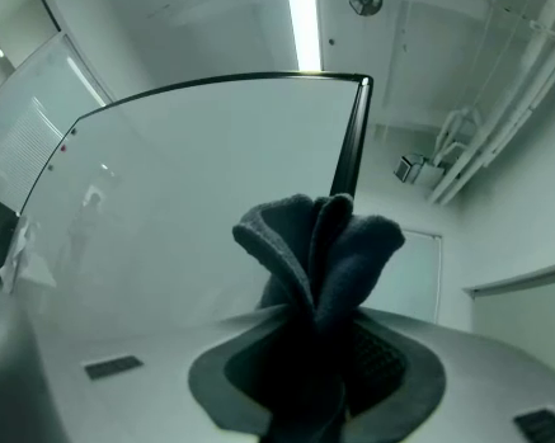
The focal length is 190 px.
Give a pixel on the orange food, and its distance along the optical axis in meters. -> No orange food in view.
does the cloth at <319, 248> exceed 0.06 meters in distance from the camera
(yes/no) -> Yes.
